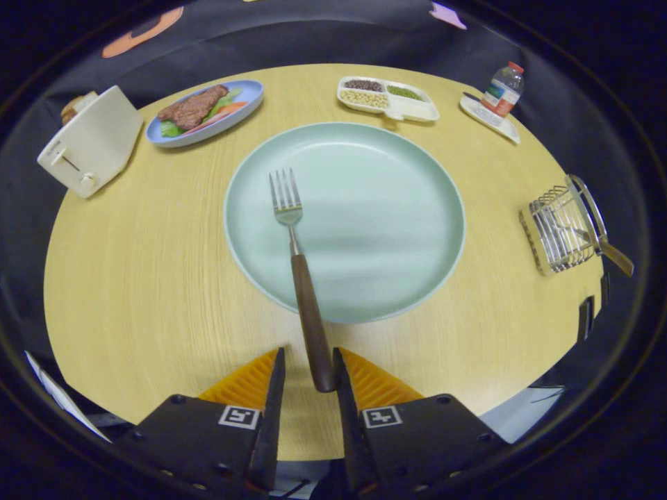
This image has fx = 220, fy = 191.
Question: Camera-to-pale green plate @ (380, 208) range?
[A] 19.8 cm
[B] 36.5 cm
Answer: A

Question: Camera-to-fork @ (297, 257) range?
[A] 7.8 cm
[B] 15.5 cm
[C] 3.9 cm
Answer: B

Question: Camera-to-point (415, 127) range?
[A] 26.4 cm
[B] 8.1 cm
[C] 14.7 cm
Answer: A

Question: Camera-to-point (258, 347) range?
[A] 7.7 cm
[B] 15.0 cm
Answer: B

Question: Camera-to-point (281, 364) range?
[A] 6.2 cm
[B] 3.2 cm
[C] 11.9 cm
[D] 1.7 cm
Answer: C

Question: Camera-to-round wooden table @ (143, 292) range?
[A] 15.4 cm
[B] 3.3 cm
[C] 7.2 cm
[D] 1.6 cm
Answer: A

Question: Identify whichever of point (192, 126) and point (391, 253) lies farther from the camera.
[A] point (192, 126)
[B] point (391, 253)
Answer: A

Question: How far from the camera would you say point (380, 261) is?
[A] 9.4 cm
[B] 34.3 cm
[C] 17.9 cm
Answer: C

